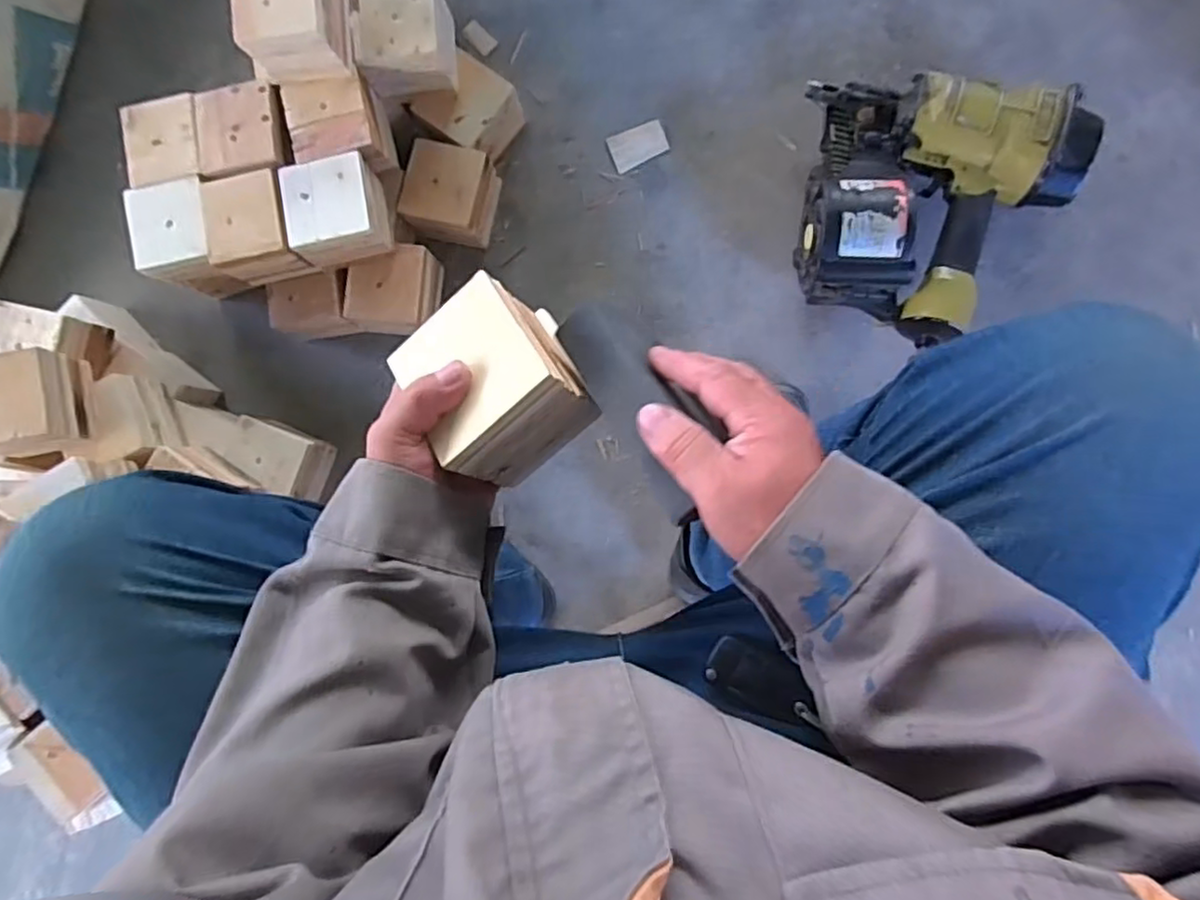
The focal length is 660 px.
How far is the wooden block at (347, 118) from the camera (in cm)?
76.3
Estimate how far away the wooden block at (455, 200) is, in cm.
82.9
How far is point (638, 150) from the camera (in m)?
0.85
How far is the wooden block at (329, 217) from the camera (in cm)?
76.8
